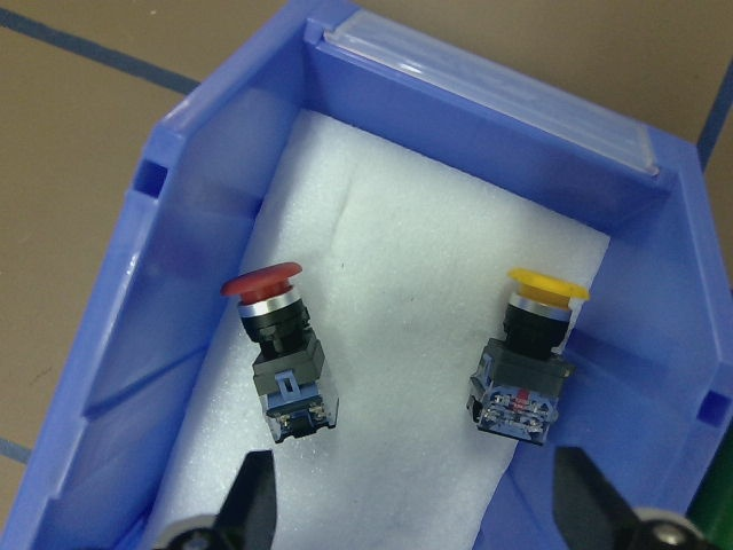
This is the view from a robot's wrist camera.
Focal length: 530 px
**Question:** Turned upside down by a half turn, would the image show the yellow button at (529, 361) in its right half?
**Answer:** no

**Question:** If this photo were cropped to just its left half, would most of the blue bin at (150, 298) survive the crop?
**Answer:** yes

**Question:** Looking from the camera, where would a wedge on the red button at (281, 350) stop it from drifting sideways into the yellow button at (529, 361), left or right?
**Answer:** right

